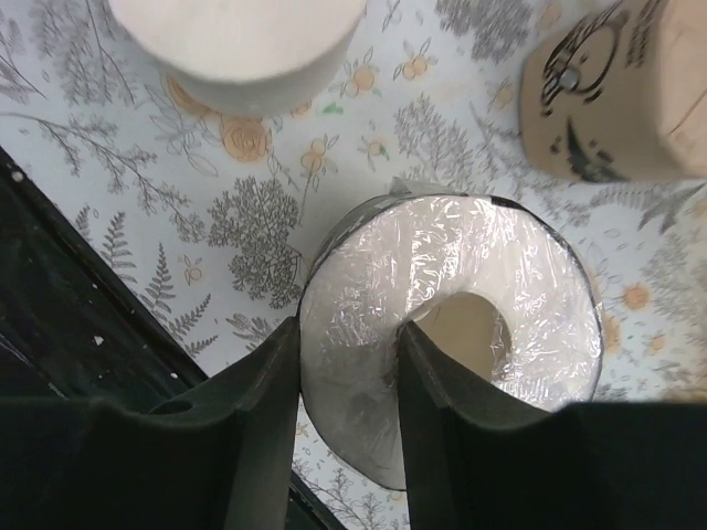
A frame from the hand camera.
[request] Distance from camera: which is greater, the surface at (438, 390) or the surface at (343, 165)?
[reply] The surface at (343, 165)
[request] Find the depth of the surface at (428, 271). [centimeters]
[reply] Approx. 13.4 cm
[request] Say the depth of the surface at (70, 267). [centimeters]
[reply] Approx. 26.4 cm
[request] which one closer to camera, the surface at (151, 318) or the surface at (162, 57)?
[reply] The surface at (162, 57)
[request] How much distance lies between the surface at (70, 267) and the surface at (438, 390), point to point, in centimeters?
[reply] Approx. 26.4 cm
